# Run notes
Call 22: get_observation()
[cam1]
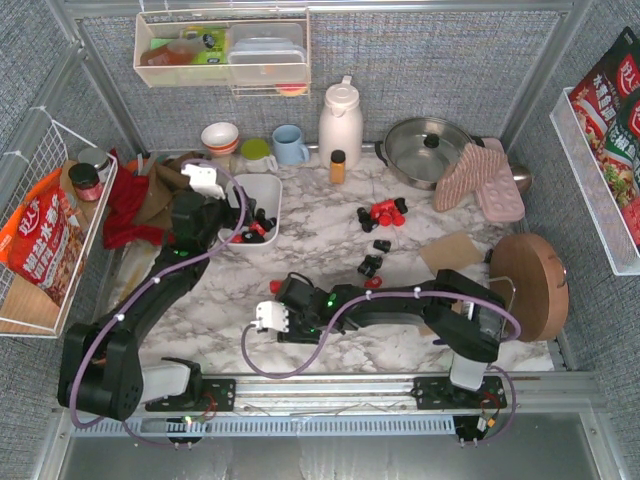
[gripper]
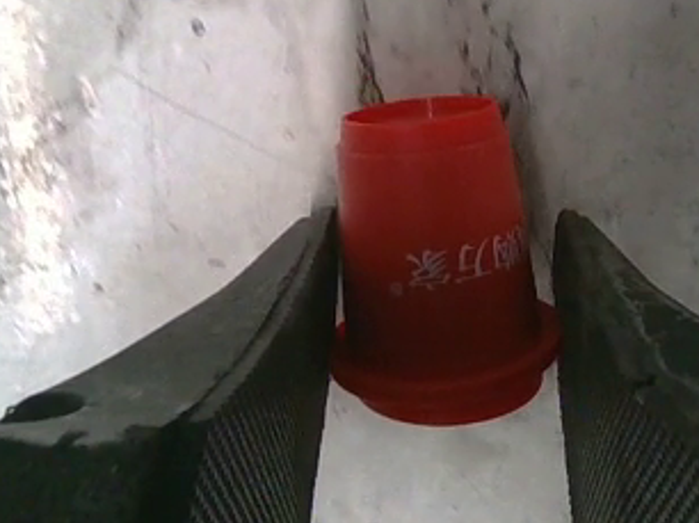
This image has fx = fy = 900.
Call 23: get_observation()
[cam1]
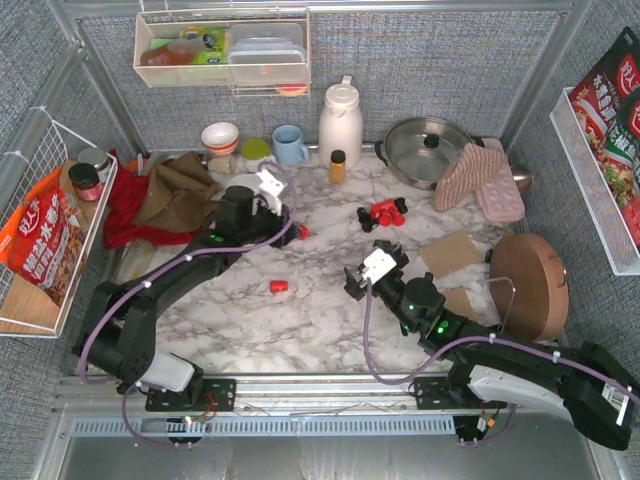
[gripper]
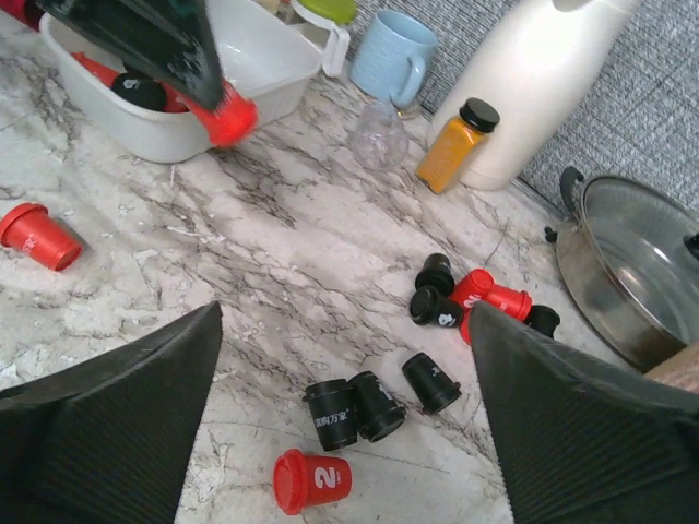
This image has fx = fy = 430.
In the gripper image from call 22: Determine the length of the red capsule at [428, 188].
0.048 m
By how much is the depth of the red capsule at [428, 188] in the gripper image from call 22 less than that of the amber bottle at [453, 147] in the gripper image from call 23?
0.346 m
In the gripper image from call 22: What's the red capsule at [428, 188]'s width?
0.027 m
